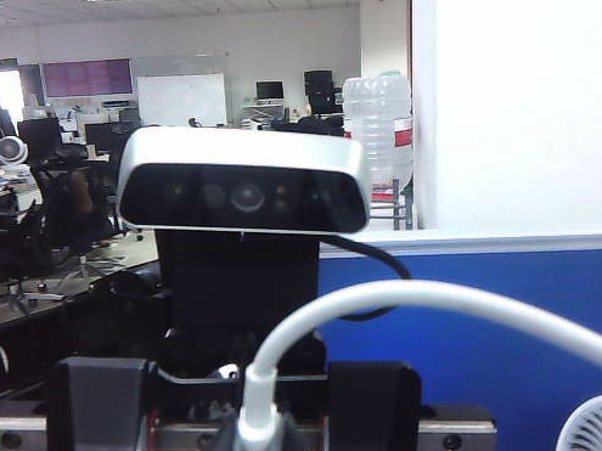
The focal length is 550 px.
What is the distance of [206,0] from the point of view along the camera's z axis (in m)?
6.224

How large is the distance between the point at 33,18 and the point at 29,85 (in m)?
0.760

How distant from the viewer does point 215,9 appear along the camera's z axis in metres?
6.238

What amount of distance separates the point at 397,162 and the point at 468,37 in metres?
0.862

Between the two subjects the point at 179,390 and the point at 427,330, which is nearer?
the point at 179,390

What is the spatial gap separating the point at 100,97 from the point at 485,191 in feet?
18.798

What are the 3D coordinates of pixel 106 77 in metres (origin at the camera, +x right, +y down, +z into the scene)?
(-2.231, -1.704, 6.363)

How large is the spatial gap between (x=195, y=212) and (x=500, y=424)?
0.605 meters

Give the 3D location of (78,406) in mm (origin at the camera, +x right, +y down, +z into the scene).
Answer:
(-71, 57, 179)

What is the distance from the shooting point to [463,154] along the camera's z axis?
1.593 metres

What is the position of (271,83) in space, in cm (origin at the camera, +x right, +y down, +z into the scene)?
(-32.8, -160.3, 619.4)

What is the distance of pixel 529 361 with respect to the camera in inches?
25.16

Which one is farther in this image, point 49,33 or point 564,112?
point 49,33

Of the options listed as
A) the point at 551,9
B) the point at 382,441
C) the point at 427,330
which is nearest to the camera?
the point at 382,441

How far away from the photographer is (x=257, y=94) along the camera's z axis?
6.290 meters

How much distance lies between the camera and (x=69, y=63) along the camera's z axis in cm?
638.7

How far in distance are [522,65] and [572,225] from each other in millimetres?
1026

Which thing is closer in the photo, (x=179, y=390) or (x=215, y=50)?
(x=179, y=390)

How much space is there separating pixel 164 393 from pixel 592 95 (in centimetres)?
164.0

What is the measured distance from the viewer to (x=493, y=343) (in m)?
0.636

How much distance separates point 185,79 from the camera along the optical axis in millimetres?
6258

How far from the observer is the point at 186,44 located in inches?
249.42

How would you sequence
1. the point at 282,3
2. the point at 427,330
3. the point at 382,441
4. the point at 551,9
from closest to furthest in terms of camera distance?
the point at 382,441 < the point at 427,330 < the point at 551,9 < the point at 282,3
